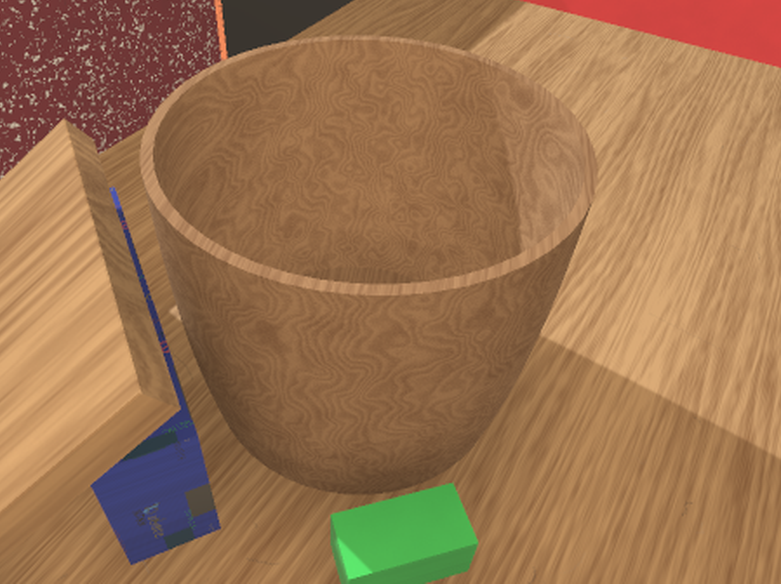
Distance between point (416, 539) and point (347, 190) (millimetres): 167
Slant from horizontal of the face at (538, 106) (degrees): 89
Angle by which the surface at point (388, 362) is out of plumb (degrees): 1
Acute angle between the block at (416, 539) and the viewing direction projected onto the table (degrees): 67
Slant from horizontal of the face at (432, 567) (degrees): 90
